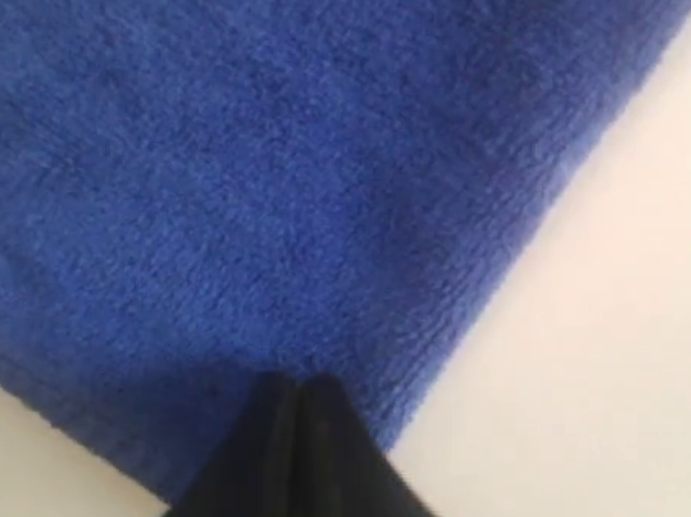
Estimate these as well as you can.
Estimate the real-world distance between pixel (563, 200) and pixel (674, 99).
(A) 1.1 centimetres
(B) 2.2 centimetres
B
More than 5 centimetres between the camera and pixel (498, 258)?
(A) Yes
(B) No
A
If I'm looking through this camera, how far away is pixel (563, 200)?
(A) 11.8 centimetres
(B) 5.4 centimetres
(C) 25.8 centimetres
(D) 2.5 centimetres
A
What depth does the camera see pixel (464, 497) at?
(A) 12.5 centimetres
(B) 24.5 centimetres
A
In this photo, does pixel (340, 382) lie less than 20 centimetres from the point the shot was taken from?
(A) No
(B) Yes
B
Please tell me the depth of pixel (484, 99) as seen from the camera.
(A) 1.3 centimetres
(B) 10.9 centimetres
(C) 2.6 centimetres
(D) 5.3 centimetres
B
